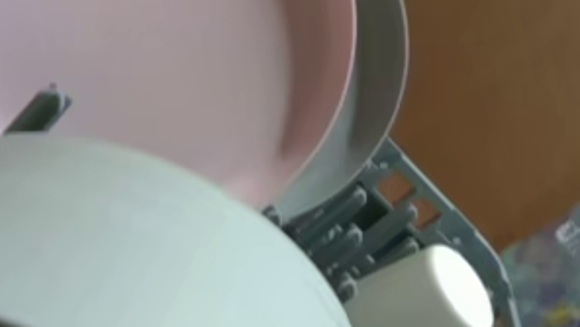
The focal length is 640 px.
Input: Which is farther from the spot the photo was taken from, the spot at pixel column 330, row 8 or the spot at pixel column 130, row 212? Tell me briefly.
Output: That's the spot at pixel column 330, row 8.
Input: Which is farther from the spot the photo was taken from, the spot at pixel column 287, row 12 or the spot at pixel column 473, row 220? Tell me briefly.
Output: That's the spot at pixel column 473, row 220.
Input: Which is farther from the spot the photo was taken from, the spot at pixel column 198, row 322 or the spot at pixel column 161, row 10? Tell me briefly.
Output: That's the spot at pixel column 161, row 10.
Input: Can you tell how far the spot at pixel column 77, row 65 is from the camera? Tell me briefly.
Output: The depth is 30 centimeters.
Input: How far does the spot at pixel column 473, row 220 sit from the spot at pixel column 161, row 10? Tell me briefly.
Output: 68 centimeters
